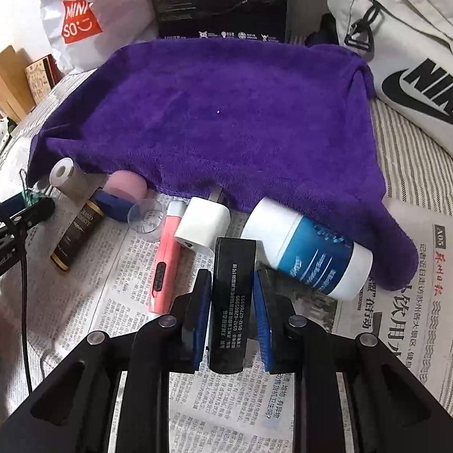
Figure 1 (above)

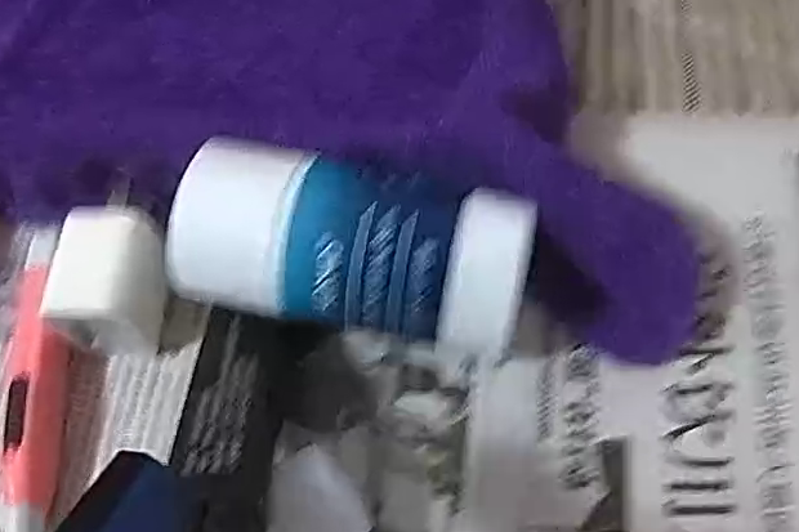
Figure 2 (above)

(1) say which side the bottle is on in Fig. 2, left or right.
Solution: left
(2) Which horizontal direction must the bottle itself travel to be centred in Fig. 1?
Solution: left
